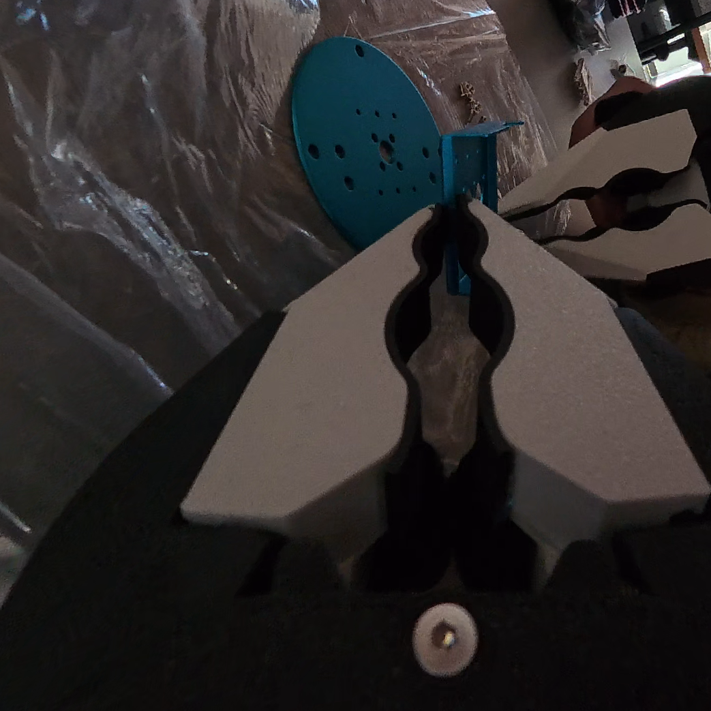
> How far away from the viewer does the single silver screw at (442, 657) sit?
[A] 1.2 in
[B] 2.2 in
B
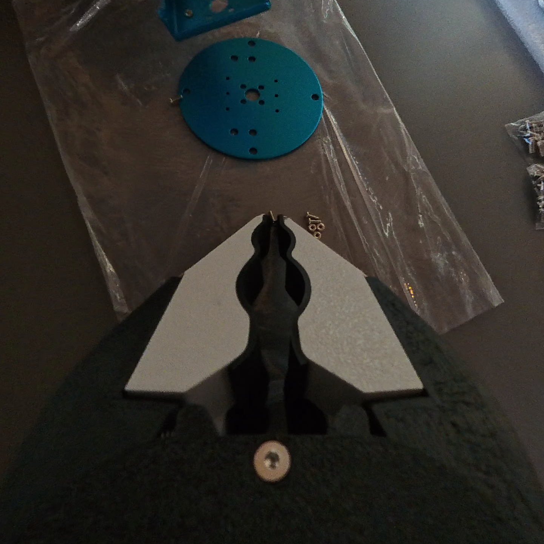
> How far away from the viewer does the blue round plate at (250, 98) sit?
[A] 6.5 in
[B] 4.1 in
A
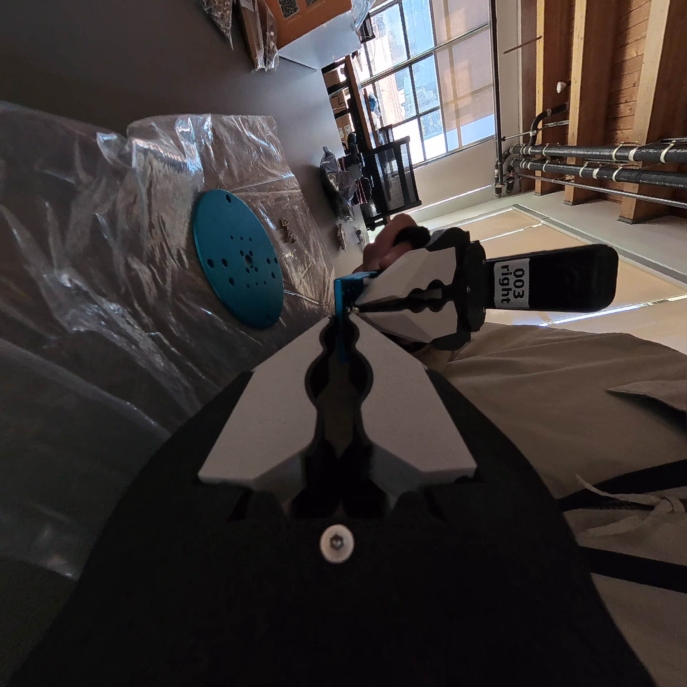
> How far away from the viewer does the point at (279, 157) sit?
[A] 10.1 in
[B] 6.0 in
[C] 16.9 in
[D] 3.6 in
A
